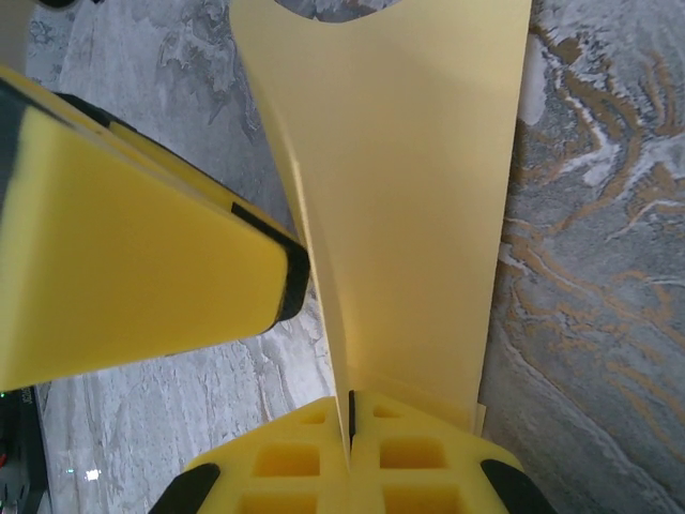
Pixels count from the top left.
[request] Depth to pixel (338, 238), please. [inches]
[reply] It's about 4.4 in away.
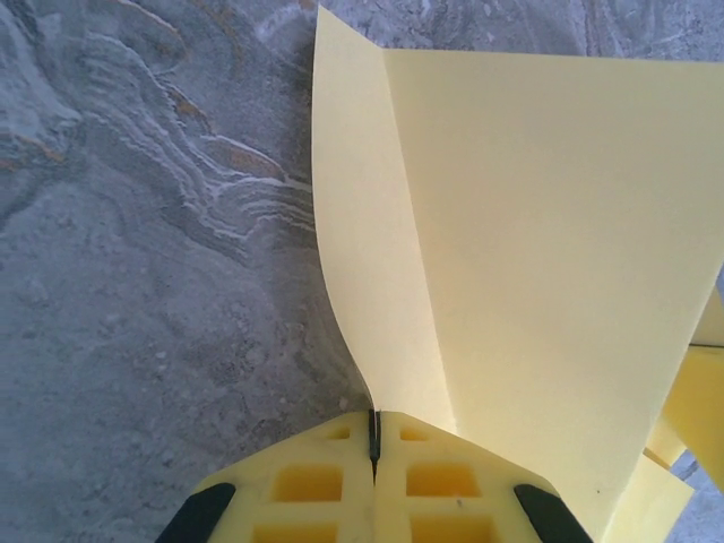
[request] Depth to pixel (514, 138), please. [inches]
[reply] It's about 4.3 in away.
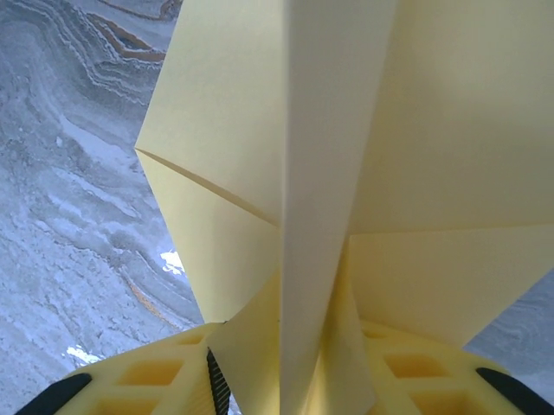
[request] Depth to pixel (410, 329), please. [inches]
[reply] It's about 3.7 in away.
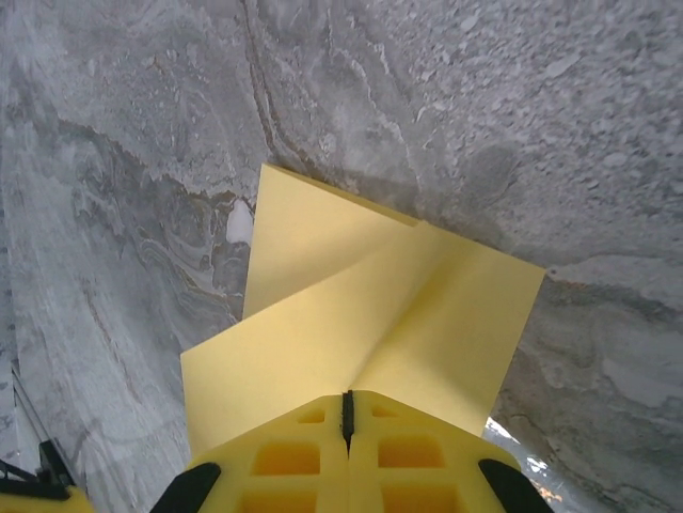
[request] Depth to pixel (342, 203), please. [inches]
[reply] It's about 4.6 in away.
